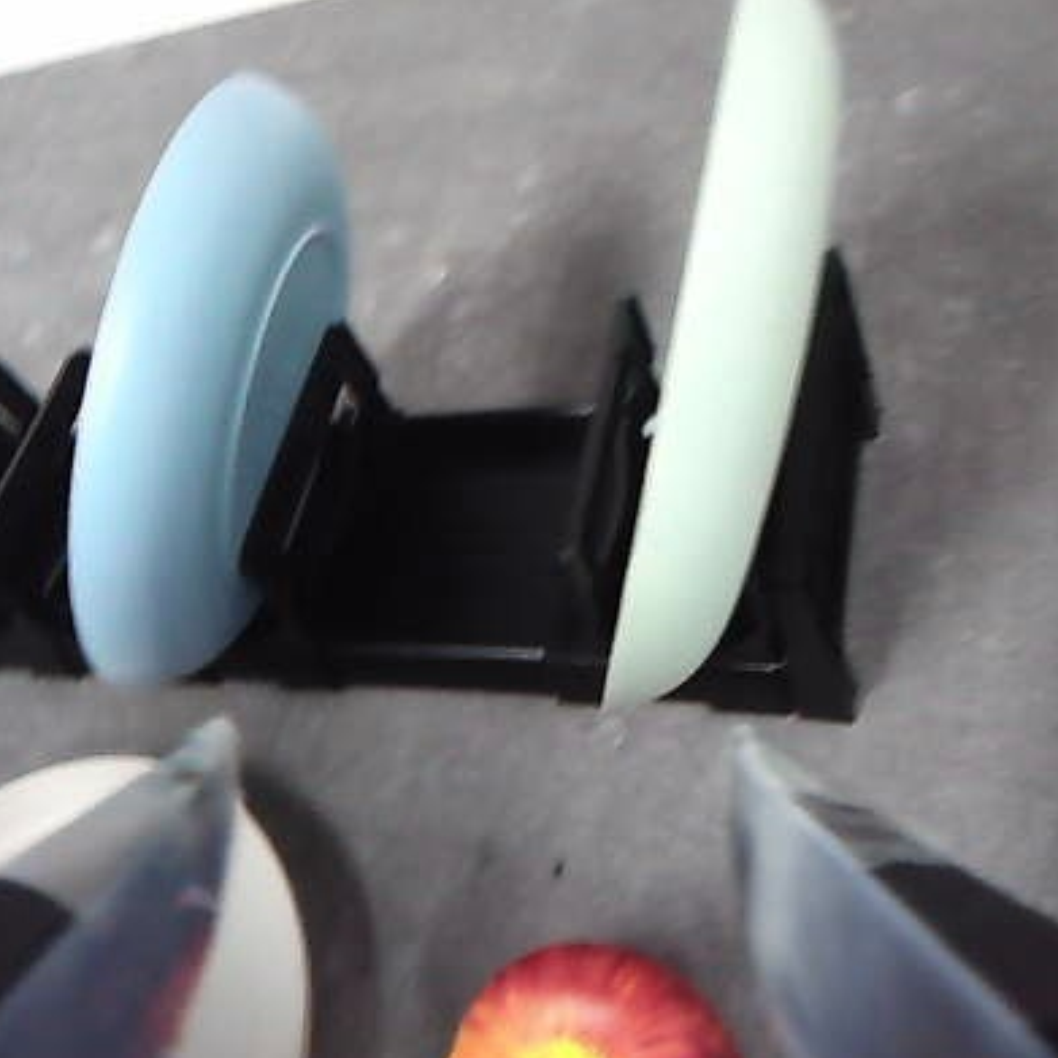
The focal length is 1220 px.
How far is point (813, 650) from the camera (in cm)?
33.7
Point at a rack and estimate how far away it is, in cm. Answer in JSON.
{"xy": [464, 537], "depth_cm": 45.7}
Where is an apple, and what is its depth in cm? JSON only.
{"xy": [612, 1045], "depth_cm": 27.8}
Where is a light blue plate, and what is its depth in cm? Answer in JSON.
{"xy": [207, 374], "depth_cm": 32.0}
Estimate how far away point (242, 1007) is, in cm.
37.5
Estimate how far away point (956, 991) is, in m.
0.083
